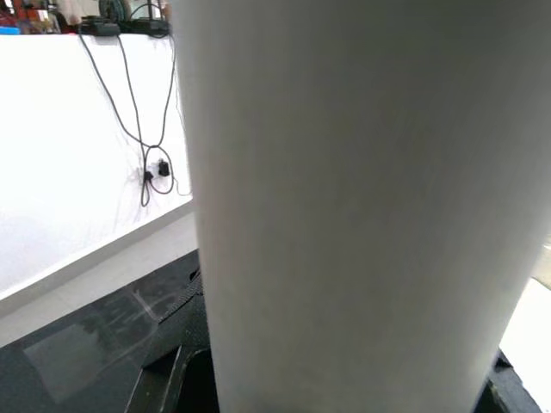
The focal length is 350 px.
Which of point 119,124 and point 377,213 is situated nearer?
point 377,213

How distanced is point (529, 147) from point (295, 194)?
29 mm

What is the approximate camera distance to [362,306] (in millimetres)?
50

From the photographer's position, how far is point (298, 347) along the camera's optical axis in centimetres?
5.5

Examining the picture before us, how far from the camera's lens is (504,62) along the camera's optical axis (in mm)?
38

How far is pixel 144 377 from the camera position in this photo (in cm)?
6.1

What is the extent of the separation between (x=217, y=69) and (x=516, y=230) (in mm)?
46

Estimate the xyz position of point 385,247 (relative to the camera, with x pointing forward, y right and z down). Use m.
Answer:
(0.045, 0.015, 0.006)

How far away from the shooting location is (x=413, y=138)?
40 mm

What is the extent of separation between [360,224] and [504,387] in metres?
0.05

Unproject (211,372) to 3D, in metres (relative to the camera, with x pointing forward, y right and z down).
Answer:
(0.065, -0.012, 0.032)

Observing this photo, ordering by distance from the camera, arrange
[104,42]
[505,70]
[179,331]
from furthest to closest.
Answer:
[104,42] → [179,331] → [505,70]

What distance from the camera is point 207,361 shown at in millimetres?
64

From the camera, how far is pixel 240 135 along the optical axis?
4.5 centimetres

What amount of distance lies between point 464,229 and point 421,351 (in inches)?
0.87

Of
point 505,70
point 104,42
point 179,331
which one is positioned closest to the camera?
point 505,70

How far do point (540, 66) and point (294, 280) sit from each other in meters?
0.04

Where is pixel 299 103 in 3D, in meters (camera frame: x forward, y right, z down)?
(0.040, 0.003, -0.012)

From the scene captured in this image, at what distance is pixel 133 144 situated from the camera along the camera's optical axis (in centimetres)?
111.4

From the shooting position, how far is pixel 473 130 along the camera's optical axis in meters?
0.04

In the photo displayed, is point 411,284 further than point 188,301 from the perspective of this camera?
No

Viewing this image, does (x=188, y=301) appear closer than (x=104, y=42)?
Yes
